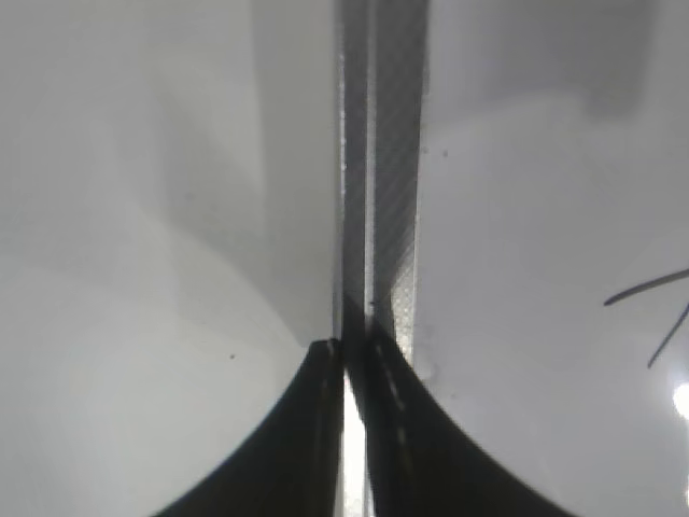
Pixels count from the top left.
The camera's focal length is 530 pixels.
Operator: Estimate the camera's range to the surface at [201, 239]. A rough figure will do.
Robot: 132 mm
Operator: How far away does the surface at [510, 493] sit from the point where this was shot? A rough figure will do.
Robot: 65 mm
Operator: I'm trying to tell which is farther from the camera, the surface at [162, 357] or the surface at [212, 79].
Robot: the surface at [162, 357]
